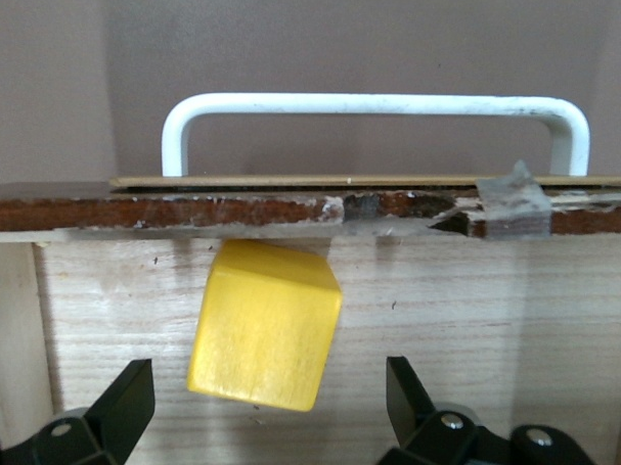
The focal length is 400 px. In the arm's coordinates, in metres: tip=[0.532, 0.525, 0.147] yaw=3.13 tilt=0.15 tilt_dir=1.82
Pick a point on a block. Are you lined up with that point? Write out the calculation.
Block: pixel (265, 323)
Going straight down, the gripper lands at: (270, 365)
Error right in the image ≈ 0.000 m
Error up in the image ≈ 0.029 m
Image right, in the arm's axes = (cos(yaw), sin(yaw)) = (cos(3.13), sin(3.13)) = (-1.000, 0.012)
Image up, in the arm's axes = (-sin(yaw), cos(yaw)) = (-0.012, -1.000)
Move = error right * image right + error up * image up = 0.000 * (-1.000, 0.012) + 0.029 * (-0.012, -1.000) = (0.000, -0.029) m
Goal = tip + move = (0.532, 0.525) + (0.000, -0.029) = (0.532, 0.496) m
Distance to move = sqrt(0.000^2 + (-0.029)^2) = 0.029 m
Lined up (within 0.02 m)? 0.029 >= 0.02, so no
